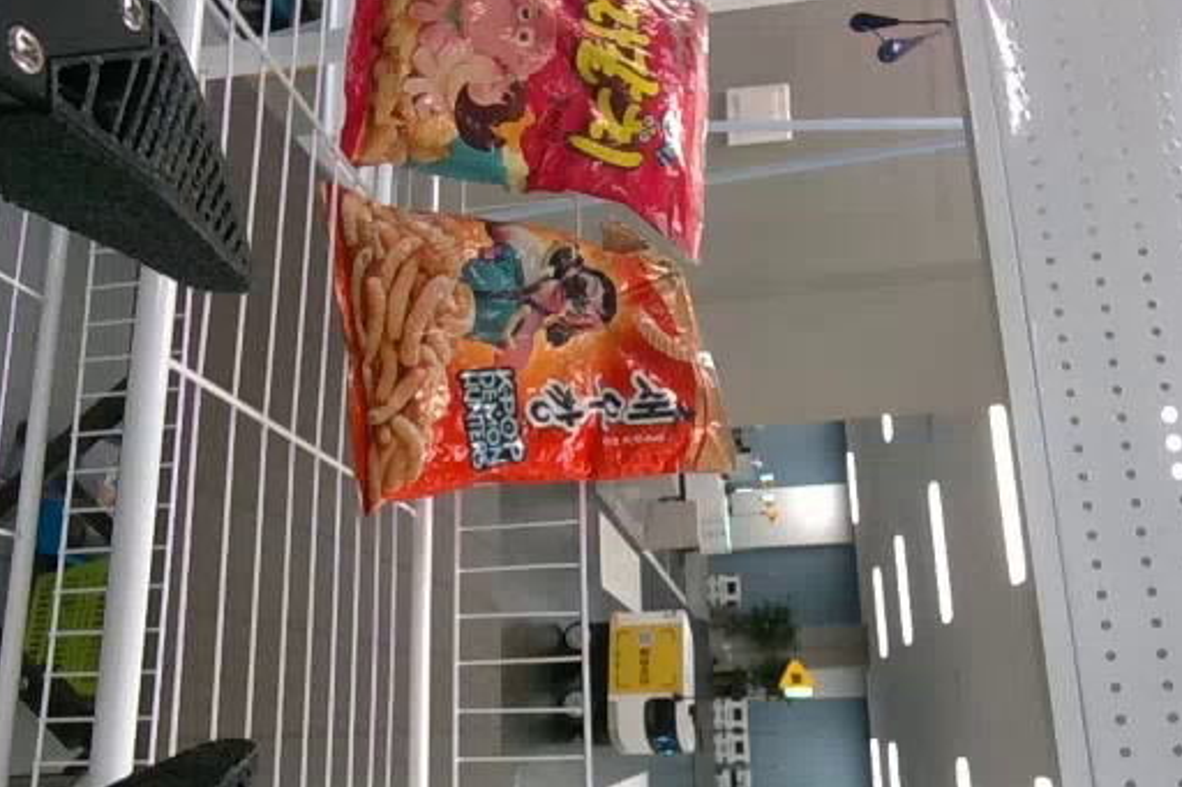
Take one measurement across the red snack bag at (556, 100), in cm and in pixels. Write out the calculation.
Actual size: about 20.9 cm
Edge pixels: (349, 60), (705, 129)
Size in pixels = sqrt((705 - 349)^2 + (129 - 60)^2) = 363 px
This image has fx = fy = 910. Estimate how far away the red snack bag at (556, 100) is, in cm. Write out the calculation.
Distance = focal length * actual size / size in pixels = 910 * 20.9 / 363 = 52.4 cm
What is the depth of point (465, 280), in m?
0.46
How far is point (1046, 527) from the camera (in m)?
0.48
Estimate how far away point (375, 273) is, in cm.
45.0
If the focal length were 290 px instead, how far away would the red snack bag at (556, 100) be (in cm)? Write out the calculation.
Distance = focal length * actual size / size in pixels = 290 * 20.9 / 363 = 16.7 cm
